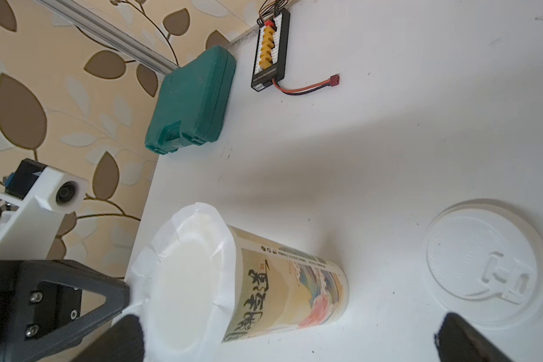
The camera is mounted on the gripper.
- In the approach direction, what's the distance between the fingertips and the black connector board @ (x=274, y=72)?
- Around 43.5 cm forward.
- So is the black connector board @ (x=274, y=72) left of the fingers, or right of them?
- I'd say left.
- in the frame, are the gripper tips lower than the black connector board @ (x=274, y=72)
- Yes.
